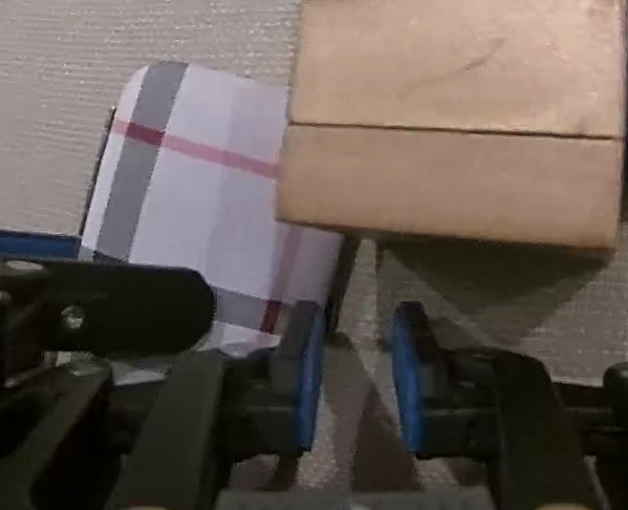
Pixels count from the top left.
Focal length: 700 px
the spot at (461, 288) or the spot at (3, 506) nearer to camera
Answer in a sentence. For the spot at (461, 288) versus the spot at (3, 506), closer to the camera is the spot at (3, 506).
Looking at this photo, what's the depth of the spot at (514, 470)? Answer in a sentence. The camera sees the spot at (514, 470) at a depth of 2.8 inches.
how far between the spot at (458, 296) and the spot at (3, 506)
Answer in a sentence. The distance of the spot at (458, 296) from the spot at (3, 506) is about 4.4 inches.
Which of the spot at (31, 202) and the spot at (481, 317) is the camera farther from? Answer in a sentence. Between the spot at (31, 202) and the spot at (481, 317), the greater distance from the camera belongs to the spot at (31, 202).
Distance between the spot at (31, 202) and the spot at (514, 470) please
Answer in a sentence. The straight-line distance between the spot at (31, 202) and the spot at (514, 470) is 6.9 inches.
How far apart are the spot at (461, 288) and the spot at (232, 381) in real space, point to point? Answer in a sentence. A string stretched from the spot at (461, 288) to the spot at (232, 381) would measure 2.8 inches.
